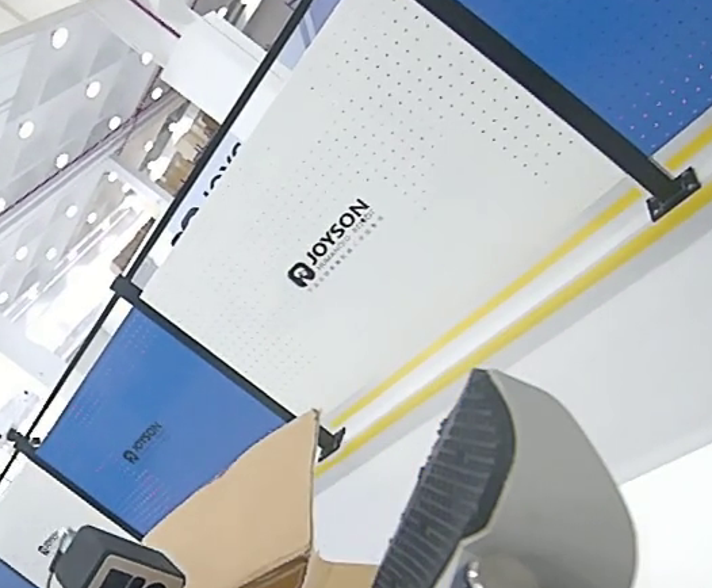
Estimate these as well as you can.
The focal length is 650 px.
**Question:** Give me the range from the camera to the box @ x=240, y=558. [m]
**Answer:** It's about 0.474 meters away.

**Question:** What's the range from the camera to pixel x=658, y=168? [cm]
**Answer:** The camera is 211.5 centimeters from pixel x=658, y=168.

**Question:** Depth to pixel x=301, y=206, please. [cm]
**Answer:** It's about 233.6 centimeters away.

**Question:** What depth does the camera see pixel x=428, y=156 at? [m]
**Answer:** Close to 2.272 meters.

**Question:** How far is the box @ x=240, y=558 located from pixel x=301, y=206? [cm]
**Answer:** Roughly 192.7 centimeters.

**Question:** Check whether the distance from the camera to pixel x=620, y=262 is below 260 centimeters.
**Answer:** Yes

